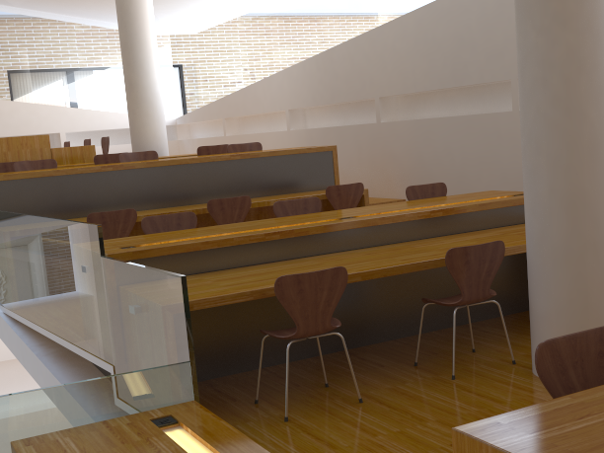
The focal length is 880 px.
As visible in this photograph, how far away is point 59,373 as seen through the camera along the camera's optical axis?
5.80 m

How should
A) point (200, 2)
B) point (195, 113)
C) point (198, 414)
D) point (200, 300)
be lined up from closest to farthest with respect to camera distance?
point (198, 414) → point (200, 300) → point (200, 2) → point (195, 113)

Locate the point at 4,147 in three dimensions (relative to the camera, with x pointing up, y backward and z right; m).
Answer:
(0.86, -9.79, -3.24)

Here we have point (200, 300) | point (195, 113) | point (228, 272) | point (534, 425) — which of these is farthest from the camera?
point (195, 113)

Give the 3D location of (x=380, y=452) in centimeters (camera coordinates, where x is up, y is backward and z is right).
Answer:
(-94, -360, 33)

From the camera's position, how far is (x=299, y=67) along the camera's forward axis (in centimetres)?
1066

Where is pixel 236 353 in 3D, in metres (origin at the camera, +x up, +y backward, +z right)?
(-0.73, -5.03, -0.38)

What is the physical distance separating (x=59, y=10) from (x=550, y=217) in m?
11.3

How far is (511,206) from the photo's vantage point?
19.4 feet

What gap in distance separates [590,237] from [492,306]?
1703 mm

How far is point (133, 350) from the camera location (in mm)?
4443

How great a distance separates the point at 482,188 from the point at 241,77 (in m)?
5.74

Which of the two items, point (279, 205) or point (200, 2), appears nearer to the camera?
point (279, 205)

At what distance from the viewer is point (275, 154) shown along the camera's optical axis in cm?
821

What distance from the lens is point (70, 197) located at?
7.42m

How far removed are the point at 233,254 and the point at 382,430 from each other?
1.59m

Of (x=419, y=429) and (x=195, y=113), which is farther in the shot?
(x=195, y=113)

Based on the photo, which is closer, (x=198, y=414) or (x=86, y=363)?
(x=198, y=414)

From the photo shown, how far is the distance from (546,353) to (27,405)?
2140 millimetres

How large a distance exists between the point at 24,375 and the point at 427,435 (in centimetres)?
1210

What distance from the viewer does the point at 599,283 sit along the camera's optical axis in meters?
4.24

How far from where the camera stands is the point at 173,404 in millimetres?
3786

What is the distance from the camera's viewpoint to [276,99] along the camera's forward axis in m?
11.3
